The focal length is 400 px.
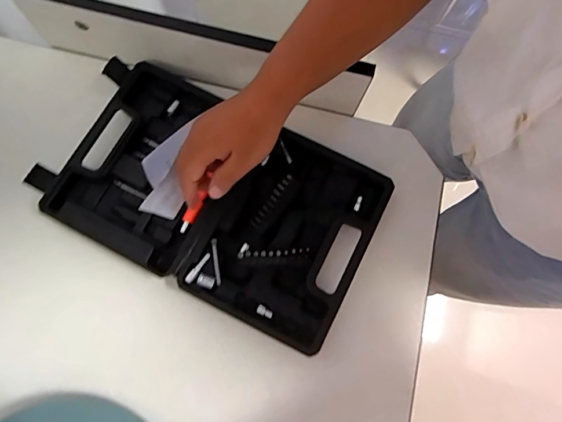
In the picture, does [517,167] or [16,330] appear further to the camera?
[16,330]

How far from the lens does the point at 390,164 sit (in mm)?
498

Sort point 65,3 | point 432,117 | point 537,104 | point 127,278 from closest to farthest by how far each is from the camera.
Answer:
point 537,104 < point 65,3 < point 127,278 < point 432,117

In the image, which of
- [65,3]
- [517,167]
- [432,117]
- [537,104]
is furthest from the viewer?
[432,117]

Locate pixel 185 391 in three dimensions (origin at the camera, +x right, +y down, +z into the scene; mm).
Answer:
(-108, 202, 450)

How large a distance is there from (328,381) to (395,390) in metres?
0.07

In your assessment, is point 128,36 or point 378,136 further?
point 378,136

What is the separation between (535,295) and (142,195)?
48.8cm

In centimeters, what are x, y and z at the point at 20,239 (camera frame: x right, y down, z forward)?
(-30.7, 3.3, 46.2)

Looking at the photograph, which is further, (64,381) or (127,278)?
(127,278)

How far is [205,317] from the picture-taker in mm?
509

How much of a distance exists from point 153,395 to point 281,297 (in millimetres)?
179

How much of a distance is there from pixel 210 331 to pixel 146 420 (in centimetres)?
11.7

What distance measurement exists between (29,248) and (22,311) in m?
0.07

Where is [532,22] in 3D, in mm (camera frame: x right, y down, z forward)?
(138, -103, 216)

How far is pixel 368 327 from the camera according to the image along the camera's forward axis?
489mm

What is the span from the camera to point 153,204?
16.37 inches

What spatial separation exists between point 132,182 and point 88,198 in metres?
0.05

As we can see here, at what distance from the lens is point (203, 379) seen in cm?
46.2

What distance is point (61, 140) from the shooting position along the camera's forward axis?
1.624ft

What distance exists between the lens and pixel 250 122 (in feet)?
1.08

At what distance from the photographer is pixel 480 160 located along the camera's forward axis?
294 mm

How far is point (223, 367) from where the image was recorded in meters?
0.47
